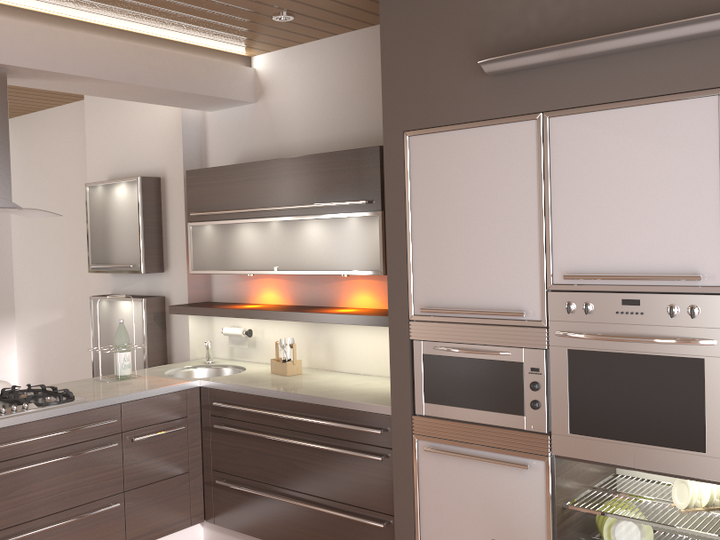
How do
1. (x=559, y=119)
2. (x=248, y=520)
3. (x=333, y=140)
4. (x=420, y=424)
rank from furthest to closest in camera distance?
(x=333, y=140) → (x=248, y=520) → (x=420, y=424) → (x=559, y=119)

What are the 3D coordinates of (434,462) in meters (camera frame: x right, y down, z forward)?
(0.30, 0.77, 3.19)

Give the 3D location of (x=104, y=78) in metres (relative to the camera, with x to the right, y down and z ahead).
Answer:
(-1.24, -0.93, 3.74)

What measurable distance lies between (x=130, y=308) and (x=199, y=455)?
1217 millimetres

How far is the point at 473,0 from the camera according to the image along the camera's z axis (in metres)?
2.96

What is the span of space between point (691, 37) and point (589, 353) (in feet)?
3.51

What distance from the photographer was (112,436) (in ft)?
12.1

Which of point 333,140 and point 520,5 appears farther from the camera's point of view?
point 333,140

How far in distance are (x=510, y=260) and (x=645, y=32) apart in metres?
0.90

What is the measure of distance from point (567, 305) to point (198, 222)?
237cm

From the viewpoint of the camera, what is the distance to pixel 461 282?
307 cm

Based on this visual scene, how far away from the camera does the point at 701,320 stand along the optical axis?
8.28 feet

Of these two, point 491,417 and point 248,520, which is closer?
point 491,417

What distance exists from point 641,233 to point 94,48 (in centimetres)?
262

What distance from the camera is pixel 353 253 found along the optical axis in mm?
3757

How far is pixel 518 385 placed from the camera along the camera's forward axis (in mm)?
2932

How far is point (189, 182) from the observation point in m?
4.47

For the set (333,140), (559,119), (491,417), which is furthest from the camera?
(333,140)

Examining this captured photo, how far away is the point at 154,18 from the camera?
3689 mm

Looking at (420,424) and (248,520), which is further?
(248,520)

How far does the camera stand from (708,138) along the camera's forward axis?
2.49 m

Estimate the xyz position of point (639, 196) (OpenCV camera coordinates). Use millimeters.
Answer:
(918, -241, 2633)

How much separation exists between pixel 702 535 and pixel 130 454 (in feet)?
8.22
